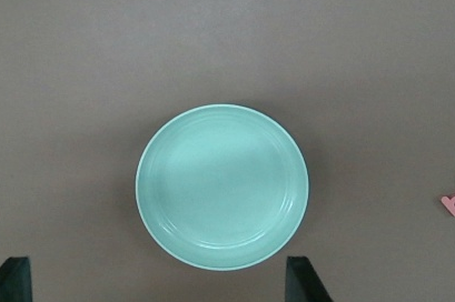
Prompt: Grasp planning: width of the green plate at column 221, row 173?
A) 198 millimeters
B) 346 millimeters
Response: A

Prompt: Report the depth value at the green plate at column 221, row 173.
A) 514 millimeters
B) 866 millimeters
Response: A

